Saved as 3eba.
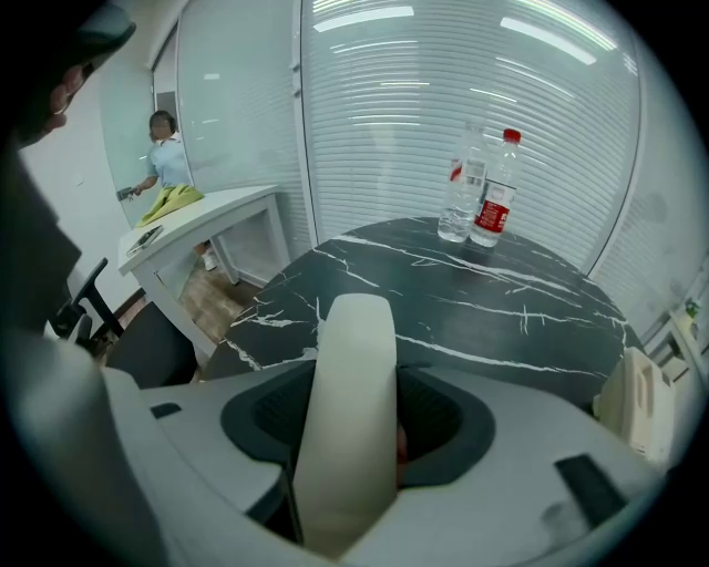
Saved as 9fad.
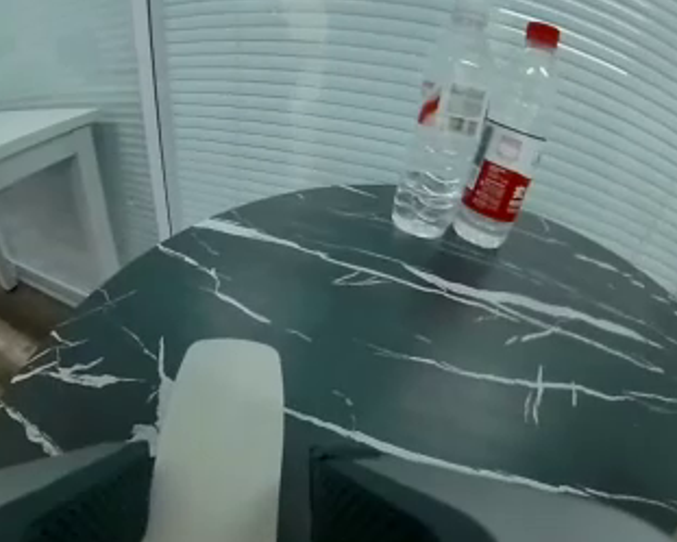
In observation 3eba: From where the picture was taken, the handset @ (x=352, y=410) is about 8.4 centimeters away.
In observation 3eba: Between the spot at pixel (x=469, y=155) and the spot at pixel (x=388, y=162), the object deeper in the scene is the spot at pixel (x=388, y=162).
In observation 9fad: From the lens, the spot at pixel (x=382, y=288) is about 27.2 centimeters away.
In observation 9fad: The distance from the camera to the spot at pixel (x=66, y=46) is 46.0 centimeters.
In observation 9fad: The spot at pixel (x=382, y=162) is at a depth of 54.7 centimeters.
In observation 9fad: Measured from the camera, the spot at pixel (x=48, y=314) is 91.4 centimeters away.
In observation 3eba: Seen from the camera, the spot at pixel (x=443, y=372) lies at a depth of 7.8 centimeters.
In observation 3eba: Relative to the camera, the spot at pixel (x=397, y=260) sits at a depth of 23.8 centimeters.
